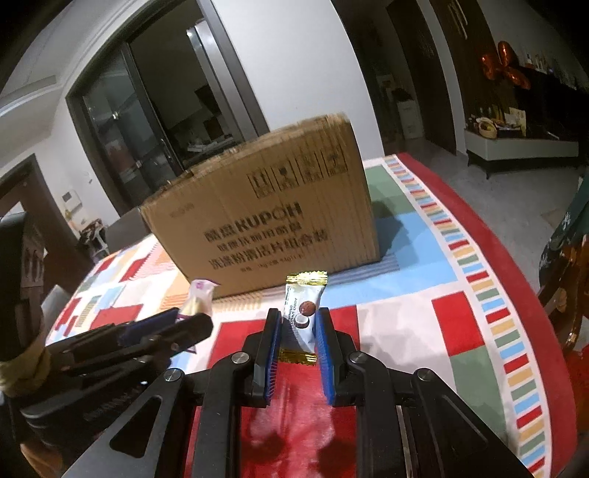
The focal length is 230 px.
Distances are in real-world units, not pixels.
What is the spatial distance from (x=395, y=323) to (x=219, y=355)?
7.08 inches

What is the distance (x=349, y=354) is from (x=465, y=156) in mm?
2647

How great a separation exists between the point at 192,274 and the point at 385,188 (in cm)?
33.6

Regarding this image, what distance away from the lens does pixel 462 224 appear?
23.1 centimetres

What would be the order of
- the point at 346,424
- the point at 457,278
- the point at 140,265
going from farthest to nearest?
the point at 140,265
the point at 457,278
the point at 346,424

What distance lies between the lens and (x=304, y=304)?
0.127 meters

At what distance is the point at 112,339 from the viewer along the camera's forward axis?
0.390 feet

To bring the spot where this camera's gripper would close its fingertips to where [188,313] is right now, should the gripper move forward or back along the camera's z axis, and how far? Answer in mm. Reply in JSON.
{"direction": "forward", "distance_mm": 25}

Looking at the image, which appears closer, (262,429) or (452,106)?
(262,429)

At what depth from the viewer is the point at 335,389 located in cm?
6.7

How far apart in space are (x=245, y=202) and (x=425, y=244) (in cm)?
20.2

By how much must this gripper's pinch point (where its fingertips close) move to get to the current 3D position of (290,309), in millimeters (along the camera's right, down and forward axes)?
(-6, -4, -1)

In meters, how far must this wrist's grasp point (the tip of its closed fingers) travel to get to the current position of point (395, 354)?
0.094

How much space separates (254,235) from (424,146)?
3088 millimetres

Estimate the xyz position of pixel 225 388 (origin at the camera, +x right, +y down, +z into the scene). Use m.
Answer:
(-0.023, 0.043, 0.061)

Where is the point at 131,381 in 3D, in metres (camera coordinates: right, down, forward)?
(-0.066, 0.051, 0.061)

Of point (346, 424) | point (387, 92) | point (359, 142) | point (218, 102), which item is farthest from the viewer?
point (387, 92)

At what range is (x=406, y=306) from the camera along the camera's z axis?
18.8 cm

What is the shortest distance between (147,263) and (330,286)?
1.657 feet

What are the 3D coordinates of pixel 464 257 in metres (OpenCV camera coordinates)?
(0.179, 0.005, 0.197)

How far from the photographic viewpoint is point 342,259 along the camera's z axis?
236mm

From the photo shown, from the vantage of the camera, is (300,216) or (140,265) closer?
(300,216)

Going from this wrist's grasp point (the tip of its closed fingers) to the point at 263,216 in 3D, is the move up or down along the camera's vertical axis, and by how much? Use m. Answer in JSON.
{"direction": "up", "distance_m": 0.071}

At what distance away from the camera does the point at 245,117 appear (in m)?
1.217

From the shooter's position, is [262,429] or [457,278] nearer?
[262,429]

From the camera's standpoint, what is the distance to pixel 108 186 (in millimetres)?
1435

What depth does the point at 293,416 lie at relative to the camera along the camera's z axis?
14.6 cm
